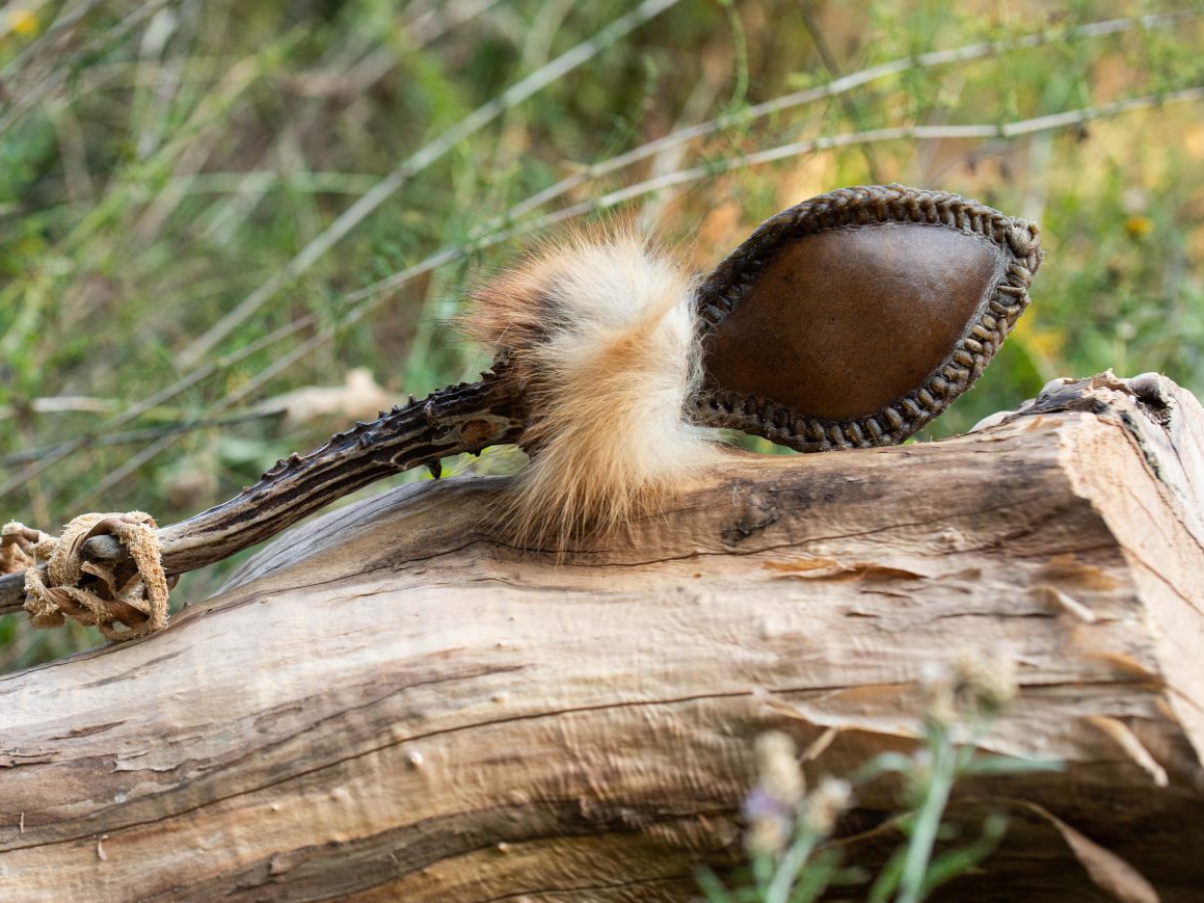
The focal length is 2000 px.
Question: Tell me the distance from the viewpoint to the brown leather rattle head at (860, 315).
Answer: Maybe 53.2 centimetres.

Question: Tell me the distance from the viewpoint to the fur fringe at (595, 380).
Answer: Maybe 53.7 centimetres.

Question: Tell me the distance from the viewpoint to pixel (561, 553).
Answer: Maybe 54.3 centimetres.

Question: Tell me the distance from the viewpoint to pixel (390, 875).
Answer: Maybe 50.9 centimetres.

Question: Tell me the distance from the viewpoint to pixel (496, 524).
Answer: Maybe 55.9 centimetres.

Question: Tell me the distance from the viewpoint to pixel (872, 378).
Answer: Maybe 54.0 centimetres.

